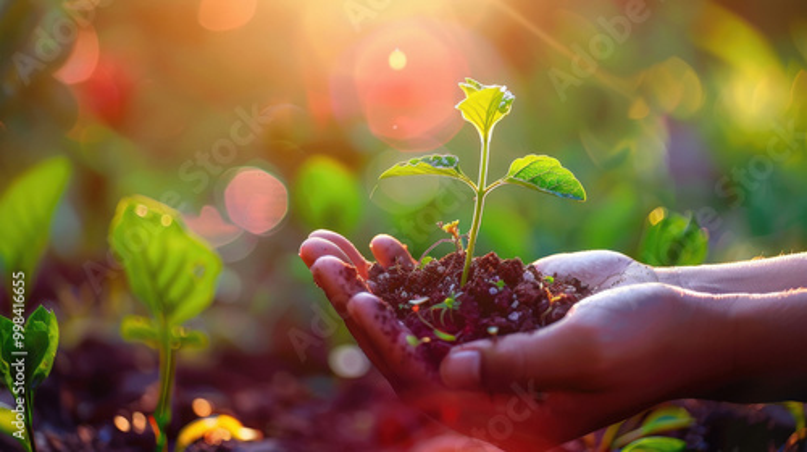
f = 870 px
Input: Planning a pinch grasp on the young plant sprout seen at (517, 175): how wide is it? Use a full sentence.
Output: The width across the young plant sprout seen at (517, 175) works out to 8 centimetres.
Input: Need depth of the young plant sprout seen at (517, 175) from the camera. Use a full sentence.
Output: The young plant sprout seen at (517, 175) lies at roughly 38 centimetres from the camera.
